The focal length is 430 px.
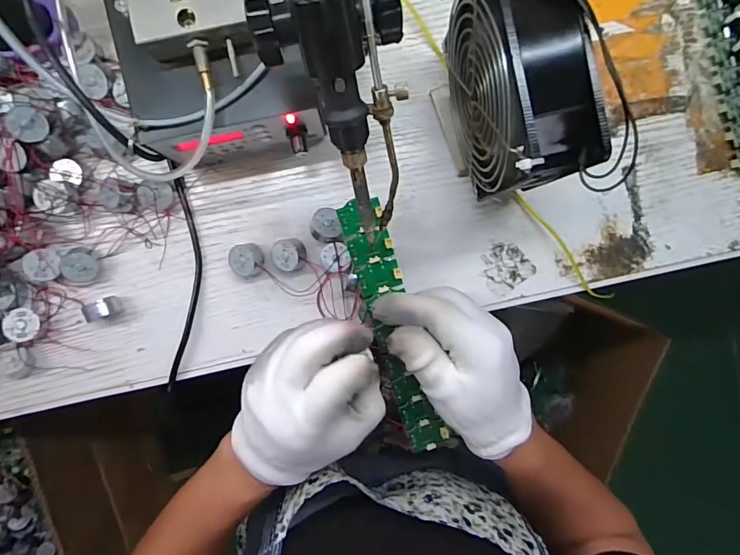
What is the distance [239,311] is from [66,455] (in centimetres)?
30.4

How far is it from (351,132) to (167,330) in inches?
8.71

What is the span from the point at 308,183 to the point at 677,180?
0.952 feet

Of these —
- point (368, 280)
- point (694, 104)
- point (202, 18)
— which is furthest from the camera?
point (694, 104)

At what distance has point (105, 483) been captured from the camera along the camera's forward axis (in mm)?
518

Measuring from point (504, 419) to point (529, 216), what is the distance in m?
0.157

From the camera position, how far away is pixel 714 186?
337 mm

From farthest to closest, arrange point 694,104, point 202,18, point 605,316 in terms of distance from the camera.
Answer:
point 605,316 → point 694,104 → point 202,18

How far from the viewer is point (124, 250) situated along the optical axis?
329 mm

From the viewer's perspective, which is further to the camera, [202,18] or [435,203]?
[435,203]

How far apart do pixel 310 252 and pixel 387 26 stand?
0.590 feet

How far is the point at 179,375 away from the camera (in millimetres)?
333

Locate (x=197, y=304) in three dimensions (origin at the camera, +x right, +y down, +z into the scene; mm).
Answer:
(-133, 20, 331)

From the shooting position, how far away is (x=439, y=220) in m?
0.338

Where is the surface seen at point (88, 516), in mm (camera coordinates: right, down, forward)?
(-317, 270, 486)

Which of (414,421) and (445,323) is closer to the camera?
(445,323)

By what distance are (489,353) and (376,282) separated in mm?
89

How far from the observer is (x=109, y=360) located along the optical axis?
0.334 metres

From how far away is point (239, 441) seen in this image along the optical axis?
29.4cm

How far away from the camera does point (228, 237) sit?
13.12 inches

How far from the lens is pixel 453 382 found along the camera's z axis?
0.903ft

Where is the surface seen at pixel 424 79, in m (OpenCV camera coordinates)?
(0.042, -0.153, 0.331)

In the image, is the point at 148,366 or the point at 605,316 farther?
the point at 605,316
